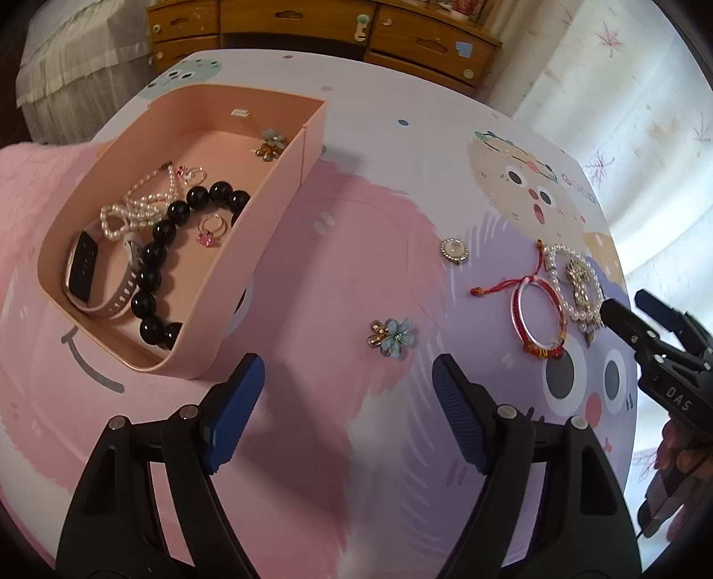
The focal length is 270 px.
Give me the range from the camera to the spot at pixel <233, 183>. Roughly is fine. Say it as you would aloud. one hundred sixty-four millimetres
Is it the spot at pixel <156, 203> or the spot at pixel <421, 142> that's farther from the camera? the spot at pixel <421, 142>
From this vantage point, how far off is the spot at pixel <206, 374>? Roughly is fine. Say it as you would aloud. one hundred nineteen millimetres
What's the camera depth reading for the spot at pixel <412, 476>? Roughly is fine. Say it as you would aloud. one hundred fourteen millimetres
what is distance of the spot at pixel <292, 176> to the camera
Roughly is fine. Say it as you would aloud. one hundred fifty millimetres
